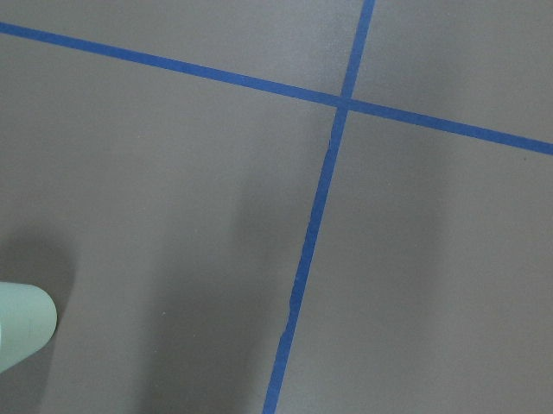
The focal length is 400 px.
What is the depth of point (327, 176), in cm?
34.8
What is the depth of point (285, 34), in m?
0.37
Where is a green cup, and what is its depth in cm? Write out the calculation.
Location: (28, 310)
Edges: (28, 285), (28, 356)
Size in pixels = 356 - 285 = 71 px
Actual size ≈ 5.5 cm
Distance = focal length · actual size / size in pixels = 400 · 5.5 / 71 = 31.0 cm
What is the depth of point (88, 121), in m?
0.36
